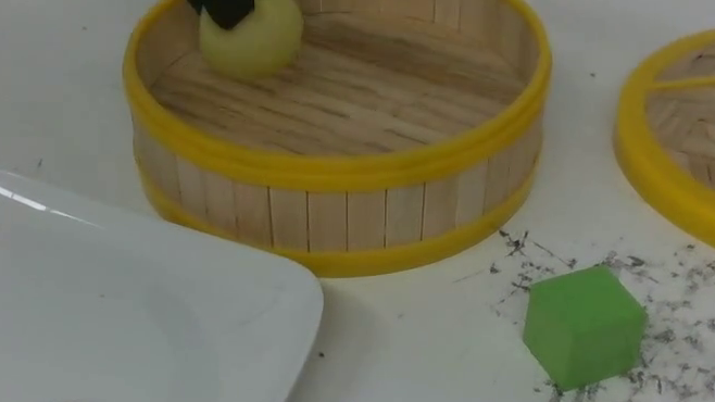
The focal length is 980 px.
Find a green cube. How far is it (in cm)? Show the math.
Location: (586, 317)
Opposite edges: (526, 344), (643, 309)
Size in pixels = √((643 − 526)² + (344 − 309)²) = 122 px
Actual size ≈ 5.1 cm
Distance from the camera = focal length × actual size / size in pixels = 980 × 5.1 / 122 = 41.0 cm
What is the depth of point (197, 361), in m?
0.433
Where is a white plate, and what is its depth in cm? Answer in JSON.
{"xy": [15, 298], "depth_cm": 46.9}
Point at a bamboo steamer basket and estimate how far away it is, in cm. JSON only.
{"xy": [349, 162], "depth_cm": 43.5}
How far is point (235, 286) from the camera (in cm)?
45.4
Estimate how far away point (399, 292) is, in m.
0.468
